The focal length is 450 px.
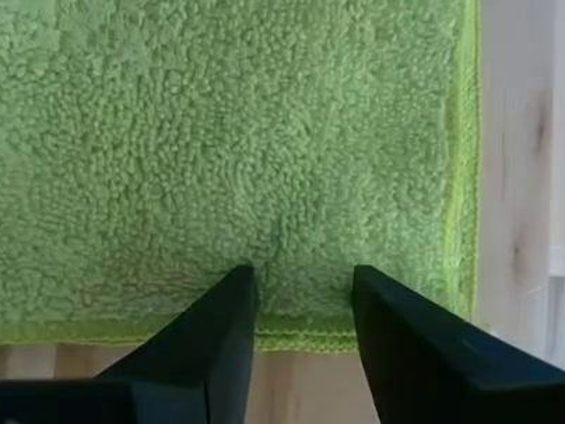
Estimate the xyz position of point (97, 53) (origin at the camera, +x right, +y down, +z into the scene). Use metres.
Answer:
(-0.044, -0.037, 0.104)

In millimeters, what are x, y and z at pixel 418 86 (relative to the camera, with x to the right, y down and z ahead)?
(36, -33, 120)

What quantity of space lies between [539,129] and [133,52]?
11.6cm

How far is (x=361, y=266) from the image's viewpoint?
10.6 cm

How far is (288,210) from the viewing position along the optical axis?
0.367 feet

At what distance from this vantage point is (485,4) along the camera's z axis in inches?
5.19

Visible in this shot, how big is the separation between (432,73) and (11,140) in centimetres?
10.5

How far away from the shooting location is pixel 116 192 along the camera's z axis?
10.4 cm

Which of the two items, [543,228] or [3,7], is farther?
[543,228]

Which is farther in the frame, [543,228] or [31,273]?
[543,228]

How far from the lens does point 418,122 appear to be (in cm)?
11.9

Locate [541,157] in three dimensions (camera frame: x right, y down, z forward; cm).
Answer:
(7.6, -1.6, 13.5)

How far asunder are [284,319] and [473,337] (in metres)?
0.05

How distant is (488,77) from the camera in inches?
5.18

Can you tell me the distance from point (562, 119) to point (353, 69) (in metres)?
0.07

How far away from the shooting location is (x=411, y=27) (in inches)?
4.73

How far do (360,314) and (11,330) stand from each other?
0.253 ft

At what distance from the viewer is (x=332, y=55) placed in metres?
0.12

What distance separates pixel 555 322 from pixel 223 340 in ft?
0.37

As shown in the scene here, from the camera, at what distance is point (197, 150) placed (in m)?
0.11

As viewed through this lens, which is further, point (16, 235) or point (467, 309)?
point (467, 309)
